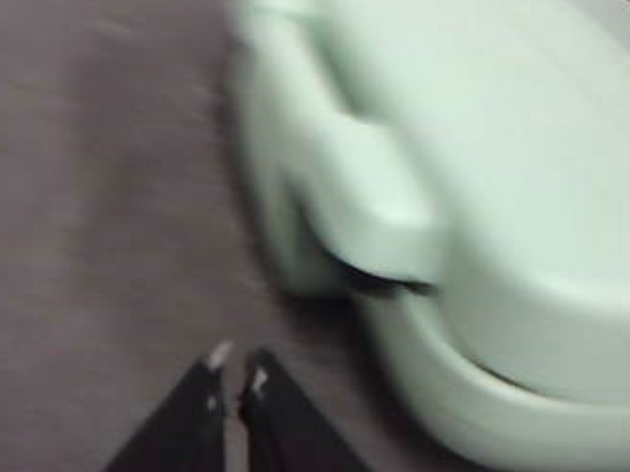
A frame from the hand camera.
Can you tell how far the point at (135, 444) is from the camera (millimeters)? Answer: The depth is 94 mm.
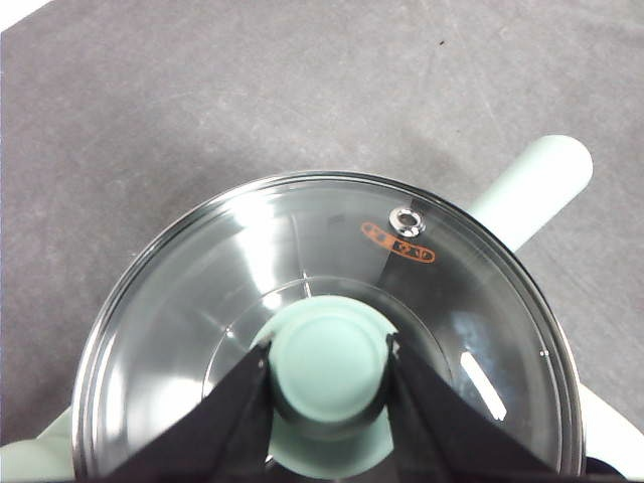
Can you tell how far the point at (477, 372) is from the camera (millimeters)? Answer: The depth is 164 mm.
